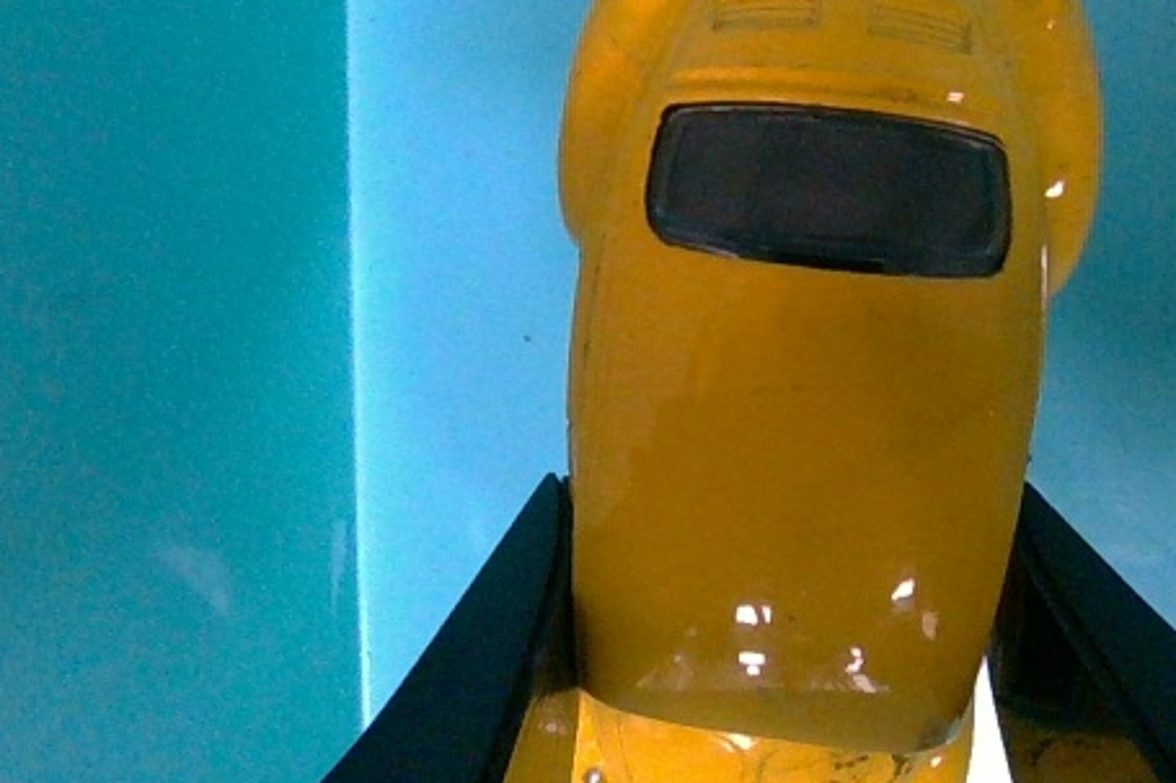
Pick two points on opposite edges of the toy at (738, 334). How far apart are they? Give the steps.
Actual size ≈ 3.5 cm
Edge pixels: (575, 314), (1037, 371)
Size in the image = √((1037 − 575)² + (371 − 314)²) = 466 px
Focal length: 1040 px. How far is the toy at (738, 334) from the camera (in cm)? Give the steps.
Depth = focal length × actual size ÷ size in the image = 1040 × 3.5 ÷ 466 = 7.8 cm
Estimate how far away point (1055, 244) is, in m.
0.085
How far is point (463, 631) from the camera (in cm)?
7.1
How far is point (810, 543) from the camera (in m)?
0.074
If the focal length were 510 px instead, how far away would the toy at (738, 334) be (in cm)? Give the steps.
Depth = focal length × actual size ÷ size in the image = 510 × 3.5 ÷ 466 = 3.8 cm
